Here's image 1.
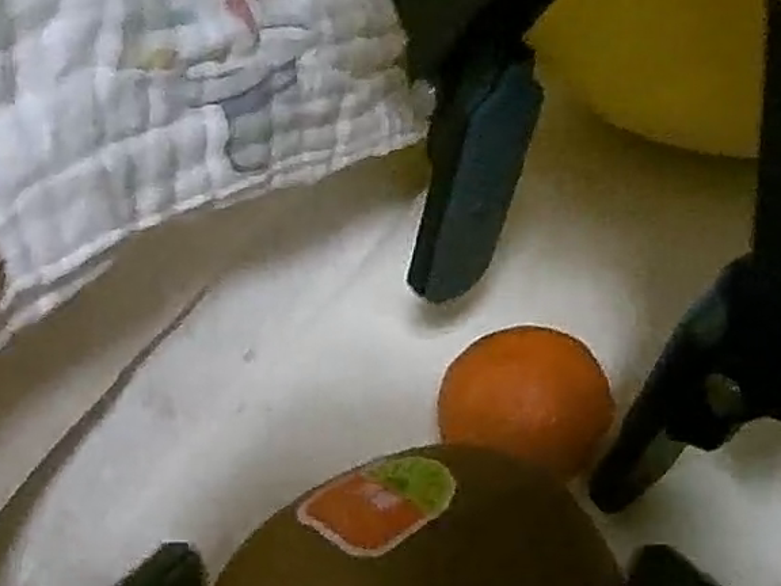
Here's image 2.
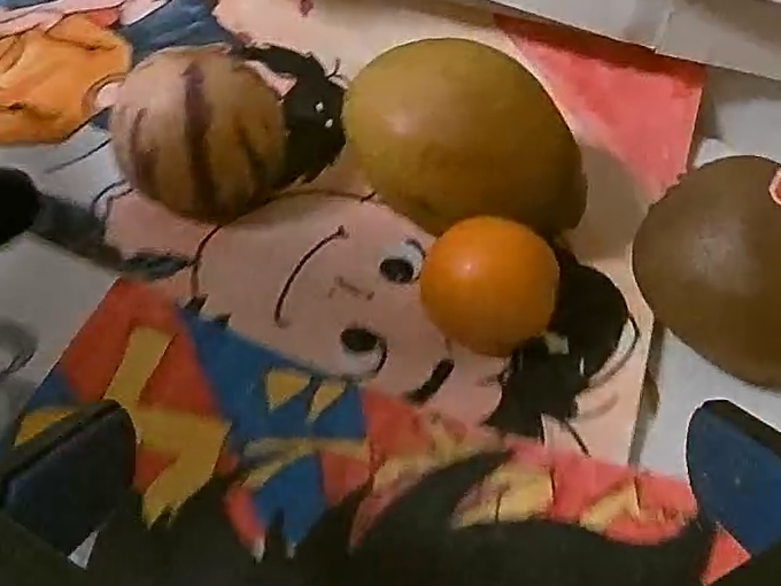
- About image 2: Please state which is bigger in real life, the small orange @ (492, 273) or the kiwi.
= kiwi
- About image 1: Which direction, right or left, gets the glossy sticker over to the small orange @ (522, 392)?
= right
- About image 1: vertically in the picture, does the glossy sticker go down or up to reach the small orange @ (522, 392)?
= up
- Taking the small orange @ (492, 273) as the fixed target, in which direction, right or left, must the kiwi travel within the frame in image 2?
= left
